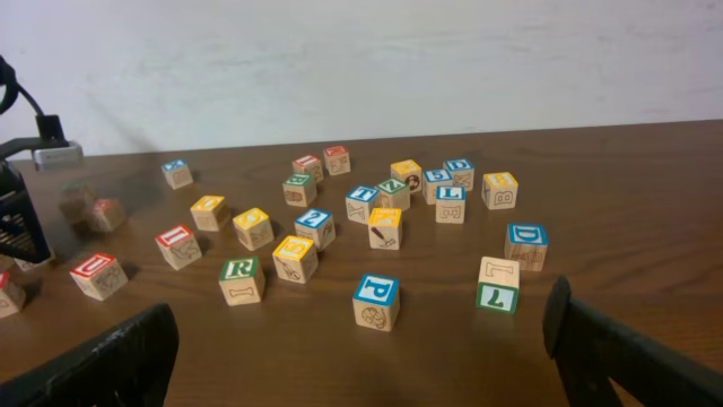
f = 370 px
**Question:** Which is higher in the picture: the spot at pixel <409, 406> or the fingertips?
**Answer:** the fingertips

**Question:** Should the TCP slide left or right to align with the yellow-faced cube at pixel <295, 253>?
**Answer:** left

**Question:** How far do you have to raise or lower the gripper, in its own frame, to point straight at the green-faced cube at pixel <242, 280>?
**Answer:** 121 millimeters down

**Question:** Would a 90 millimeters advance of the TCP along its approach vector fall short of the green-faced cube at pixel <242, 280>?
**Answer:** yep

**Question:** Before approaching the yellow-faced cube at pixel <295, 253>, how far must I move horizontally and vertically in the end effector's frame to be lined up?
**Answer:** 58 millimeters left, 109 millimeters down

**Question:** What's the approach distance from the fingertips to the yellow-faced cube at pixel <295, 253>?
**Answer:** approx. 211 millimeters

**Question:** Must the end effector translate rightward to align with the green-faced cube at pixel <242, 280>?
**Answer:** nope

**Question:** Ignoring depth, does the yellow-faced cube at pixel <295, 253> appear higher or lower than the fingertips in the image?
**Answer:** higher

